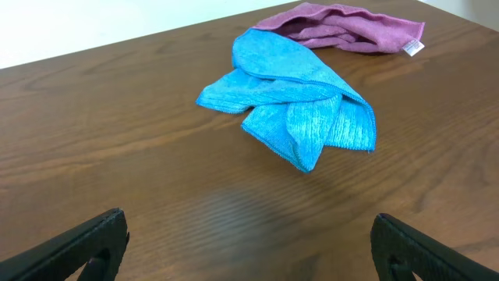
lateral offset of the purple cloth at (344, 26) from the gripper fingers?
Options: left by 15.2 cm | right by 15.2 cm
right by 15.2 cm
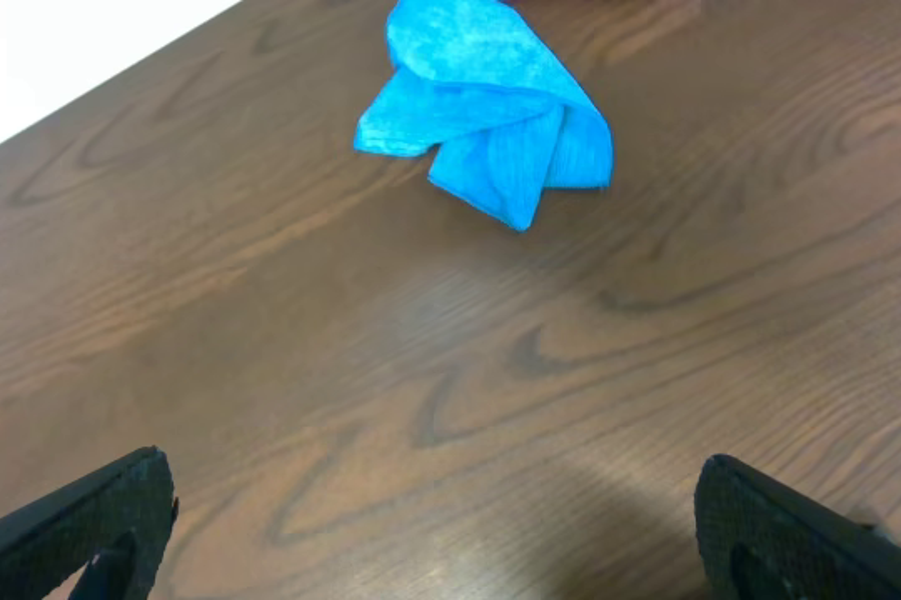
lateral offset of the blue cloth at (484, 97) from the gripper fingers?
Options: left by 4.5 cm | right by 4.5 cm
right by 4.5 cm
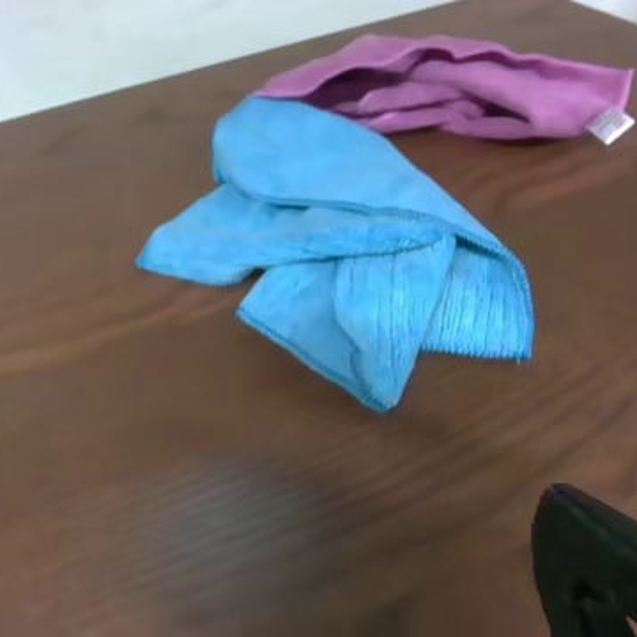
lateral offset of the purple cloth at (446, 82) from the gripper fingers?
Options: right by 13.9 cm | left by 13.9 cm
right by 13.9 cm
